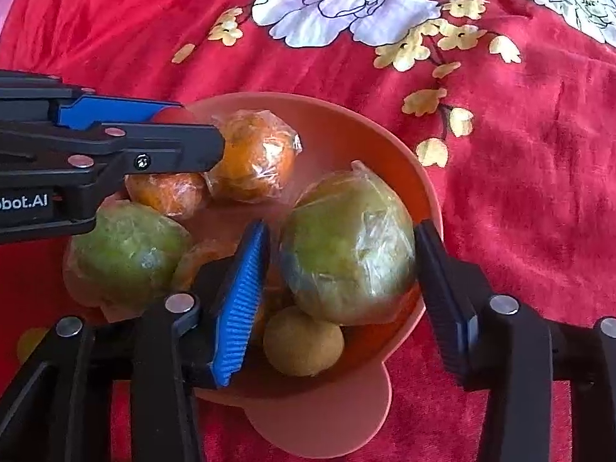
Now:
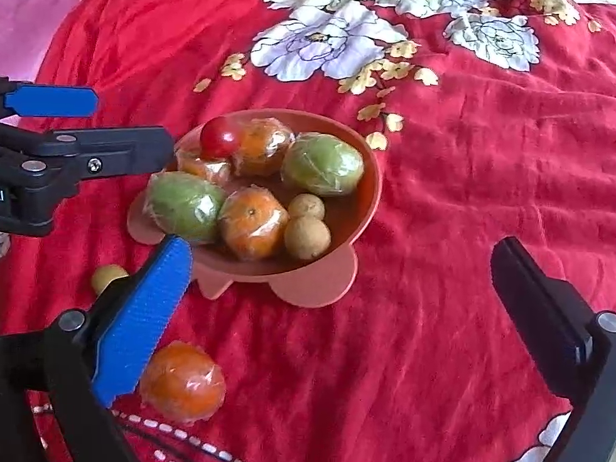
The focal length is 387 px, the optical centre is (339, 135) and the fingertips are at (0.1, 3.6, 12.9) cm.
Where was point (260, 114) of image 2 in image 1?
[252, 102]
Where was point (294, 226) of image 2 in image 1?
[285, 324]
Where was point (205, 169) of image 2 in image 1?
[161, 194]
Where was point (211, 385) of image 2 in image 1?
out of view
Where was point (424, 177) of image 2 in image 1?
[506, 219]
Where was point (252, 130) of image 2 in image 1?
[231, 133]
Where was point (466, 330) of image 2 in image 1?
out of view
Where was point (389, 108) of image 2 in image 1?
[453, 98]
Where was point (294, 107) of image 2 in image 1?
[305, 90]
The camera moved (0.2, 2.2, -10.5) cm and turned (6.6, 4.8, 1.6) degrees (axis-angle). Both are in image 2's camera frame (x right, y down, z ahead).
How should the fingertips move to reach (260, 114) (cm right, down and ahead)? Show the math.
Match in image 1: (252, 102)
Lens distortion: small
Without the rotation = (252, 102) rotated by (-6.6, -4.8, -1.6) degrees = (217, 149)
Parallax in x = 217 − 260 = -43 px
Pixels from centre = 217 − 339 = -122 px
Depth = (focal length × move right − pixels from centre × move ahead) / parallax = (387 × 0.2 − (-122) × (-10.5)) / (-43) = (77.4 − 1281) / (-43) = -1203.6 / (-43) = 28.0 cm
Right of the camera = (x − centre x) × depth / focal length = (260 − 339) × 28.0 / 387 = -5.7 cm
Down from the camera = (y − centre y) × depth / focal length = (114 − 135) × 28.0 / 387 = -1.5 cm
Offset = (right, down, depth) − fingertips = (-5.7, -1.5, 28.0) − (0.1, 3.6, 12.9) = (-5.8, -5.1, 15.1) cm
Between the fingers? no
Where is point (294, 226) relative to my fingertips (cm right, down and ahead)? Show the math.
Match in image 1: (285, 324)
Lens distortion: noticeable, but triangulation still works here
Without the rotation = (285, 324) rotated by (-6.6, -4.8, -1.6) degrees = (253, 388)
Parallax in y = 388 − 226 = 162 px
Pixels from centre = 388 − 135 = 253 px
Depth = (focal length × move down − pixels from centre × move ahead) / parallax = (387 × 2.2 − 253 × (-10.5)) / 162 = (851.4 − (-2656.5)) / 162 = 3507.9 / 162 = 21.7 cm
Right of the camera ≈ -2.6 cm
Down from the camera ≈ 5.3 cm
Offset = (right, down, depth) − fingertips = (-2.6, 5.3, 21.7) − (0.1, 3.6, 12.9) = (-2.7, 1.7, 8.8) cm
Between the fingers? no
